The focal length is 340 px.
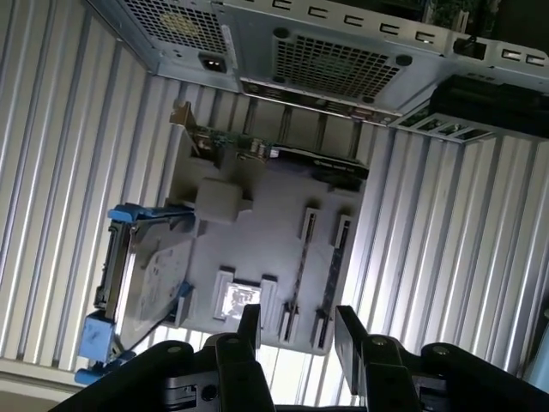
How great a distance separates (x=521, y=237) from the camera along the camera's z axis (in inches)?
14.85

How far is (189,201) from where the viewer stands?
0.37 meters

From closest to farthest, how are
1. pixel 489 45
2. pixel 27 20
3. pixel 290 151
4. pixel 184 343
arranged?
pixel 184 343, pixel 489 45, pixel 290 151, pixel 27 20

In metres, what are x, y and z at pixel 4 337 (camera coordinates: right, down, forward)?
(-0.303, 0.143, 0.376)

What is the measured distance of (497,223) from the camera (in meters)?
0.38

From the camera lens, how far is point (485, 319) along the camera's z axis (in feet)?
1.25

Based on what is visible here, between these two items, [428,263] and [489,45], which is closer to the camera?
[489,45]

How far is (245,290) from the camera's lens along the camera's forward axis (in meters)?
0.36

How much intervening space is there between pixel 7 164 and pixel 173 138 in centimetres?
18.6

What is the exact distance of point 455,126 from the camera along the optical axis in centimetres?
31.7

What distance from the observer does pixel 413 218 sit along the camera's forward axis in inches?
14.78

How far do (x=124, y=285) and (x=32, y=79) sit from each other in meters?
0.29

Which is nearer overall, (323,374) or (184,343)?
(184,343)

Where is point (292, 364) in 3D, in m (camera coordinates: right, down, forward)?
(0.020, 0.174, 0.379)

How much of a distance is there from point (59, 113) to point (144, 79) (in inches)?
3.97

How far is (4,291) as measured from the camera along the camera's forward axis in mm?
374

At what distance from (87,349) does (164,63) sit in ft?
0.92

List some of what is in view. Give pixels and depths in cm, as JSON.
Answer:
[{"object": "ram", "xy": [334, 275], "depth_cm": 36.3}]
